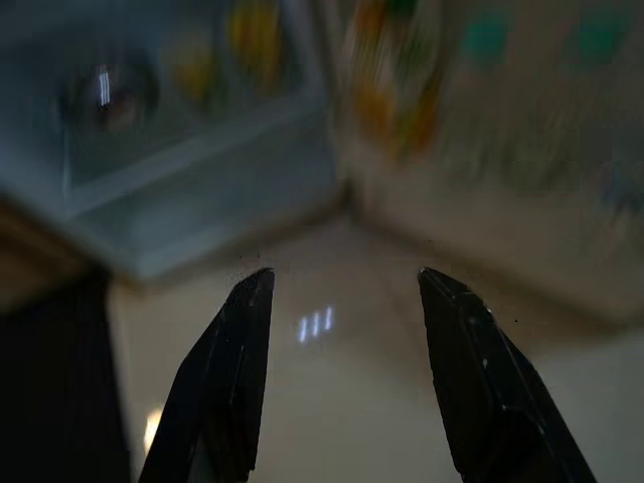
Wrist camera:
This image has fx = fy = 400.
**How far away from the viewer does the surface at (589, 235) sit, in m? Format: JSON**
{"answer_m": 0.332}

**which one is more distant the surface at (234, 293) or the surface at (118, 363)
Format: JSON**
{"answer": "surface at (118, 363)"}

**what is distance between the surface at (226, 56) and the surface at (20, 294)
Give it in m. Format: JSON**
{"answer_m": 0.642}

**Depth to the surface at (226, 56), please. Give it in m. Format: JSON**
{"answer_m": 0.500}

**From this vantage point, how far off is the surface at (20, 294), in m? Format: JSON**
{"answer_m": 0.767}

**Give me the range from the camera to the surface at (274, 71). Give it in m. Format: JSON**
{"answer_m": 0.507}

